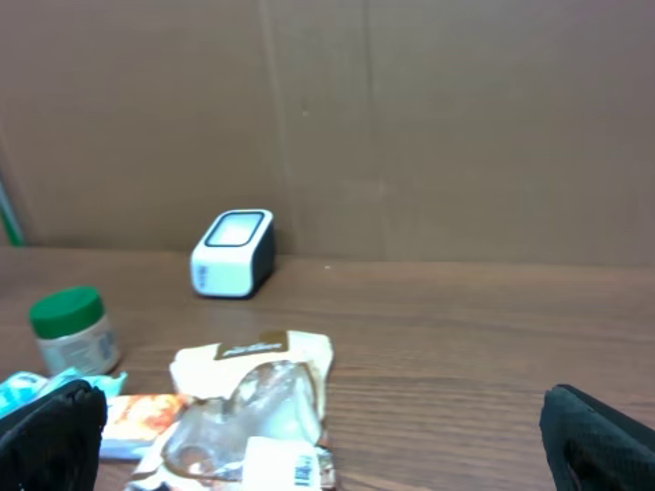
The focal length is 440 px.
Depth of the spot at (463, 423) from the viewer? About 13.7 inches.
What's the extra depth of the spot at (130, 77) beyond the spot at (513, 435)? The spot at (130, 77) sits 14.8 inches further back.
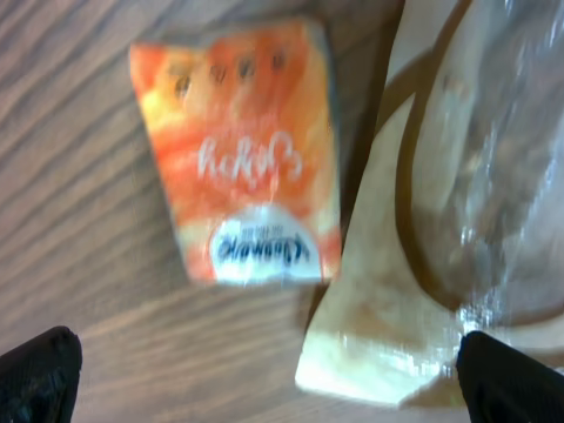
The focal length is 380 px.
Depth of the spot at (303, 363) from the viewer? About 6.9 inches.
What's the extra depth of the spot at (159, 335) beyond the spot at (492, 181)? The spot at (159, 335) sits 2.0 inches further back.
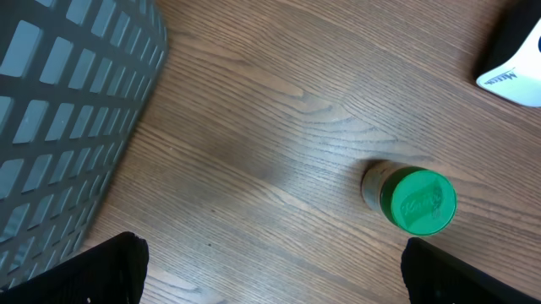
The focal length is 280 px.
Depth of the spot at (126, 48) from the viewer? About 8.3 inches.
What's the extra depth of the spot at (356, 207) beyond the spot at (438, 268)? The spot at (356, 207) sits 10.7 inches further back.
